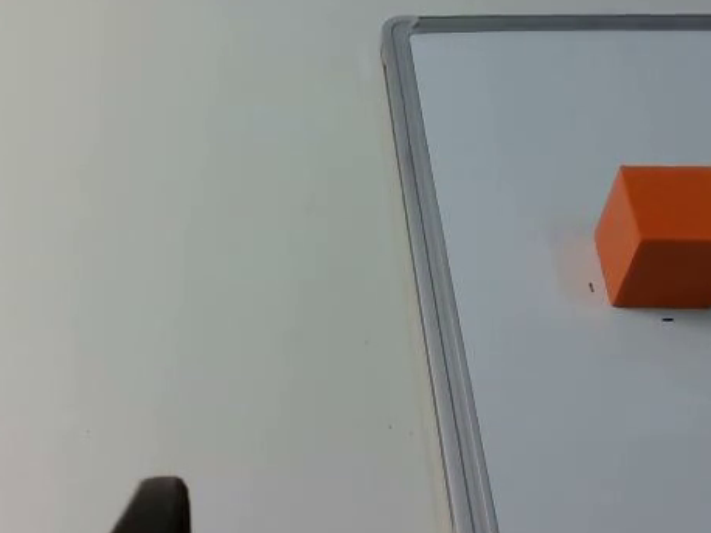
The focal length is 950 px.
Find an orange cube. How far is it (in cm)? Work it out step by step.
Pixel: (663, 236)
Opposite edges: (659, 165), (659, 308)
Apparent size = 308 - 165 = 143 px
Actual size: about 7.0 cm
Distance from the camera = focal length * actual size / apparent size = 950 * 7.0 / 143 = 46.5 cm
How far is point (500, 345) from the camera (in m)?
0.47
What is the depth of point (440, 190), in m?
0.54
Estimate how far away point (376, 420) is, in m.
0.45
